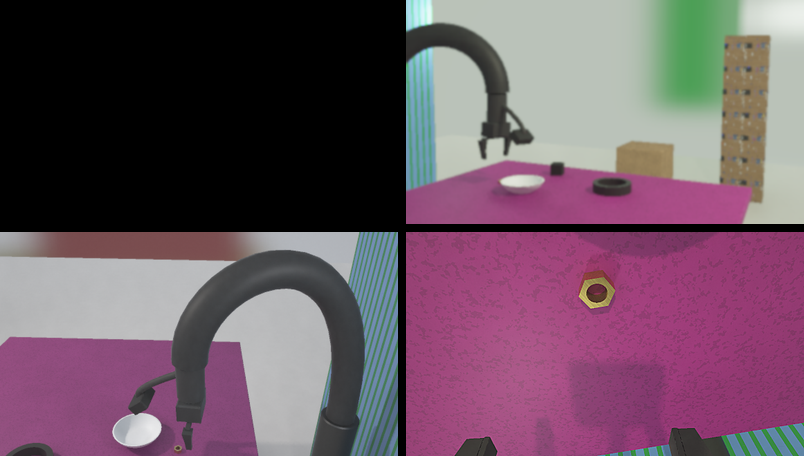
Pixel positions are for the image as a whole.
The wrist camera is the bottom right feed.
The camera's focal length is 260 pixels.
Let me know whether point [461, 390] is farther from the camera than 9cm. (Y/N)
Y.
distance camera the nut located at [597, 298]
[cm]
13.7cm, roughly.
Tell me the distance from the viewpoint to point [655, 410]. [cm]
That's 21.0cm.
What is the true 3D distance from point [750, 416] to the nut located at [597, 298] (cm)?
Best guess: 17.9cm.
